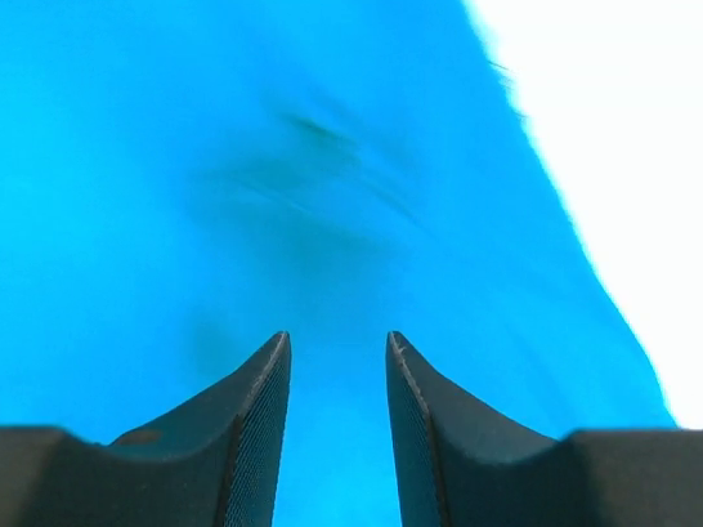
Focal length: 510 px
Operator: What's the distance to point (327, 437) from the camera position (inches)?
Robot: 9.9
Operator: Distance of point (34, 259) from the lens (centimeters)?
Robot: 22.7
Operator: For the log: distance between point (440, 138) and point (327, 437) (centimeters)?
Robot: 15.5
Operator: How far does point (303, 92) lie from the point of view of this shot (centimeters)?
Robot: 22.5
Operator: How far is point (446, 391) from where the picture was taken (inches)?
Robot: 3.8
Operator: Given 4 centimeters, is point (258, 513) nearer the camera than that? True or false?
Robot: False
